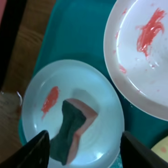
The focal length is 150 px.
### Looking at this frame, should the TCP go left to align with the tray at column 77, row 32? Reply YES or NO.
YES.

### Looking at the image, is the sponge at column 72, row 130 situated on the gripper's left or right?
left

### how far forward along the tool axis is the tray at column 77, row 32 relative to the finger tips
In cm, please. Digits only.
19.8

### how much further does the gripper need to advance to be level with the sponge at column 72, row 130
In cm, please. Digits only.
10.5

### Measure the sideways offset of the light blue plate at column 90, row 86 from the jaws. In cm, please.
right: 0.9

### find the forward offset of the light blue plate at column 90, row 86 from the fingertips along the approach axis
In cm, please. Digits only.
14.6

